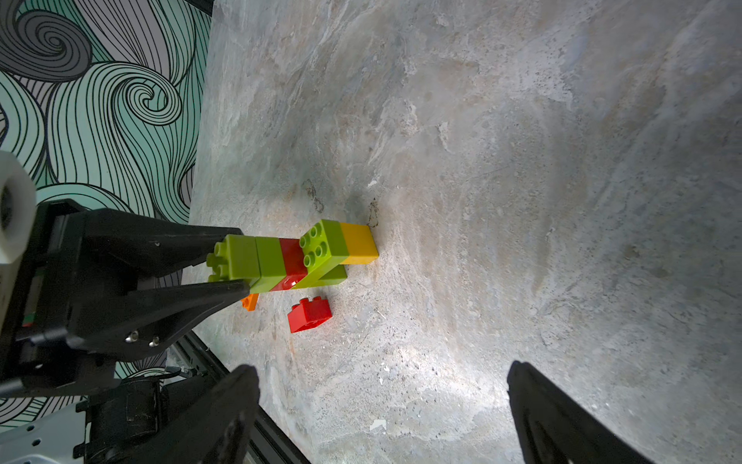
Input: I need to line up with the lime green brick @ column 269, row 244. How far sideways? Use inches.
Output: 3.6 to the left
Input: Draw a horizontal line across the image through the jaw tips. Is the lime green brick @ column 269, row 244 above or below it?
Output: above
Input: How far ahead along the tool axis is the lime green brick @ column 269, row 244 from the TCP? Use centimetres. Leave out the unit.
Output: 12.2
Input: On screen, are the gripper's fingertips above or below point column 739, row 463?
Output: above
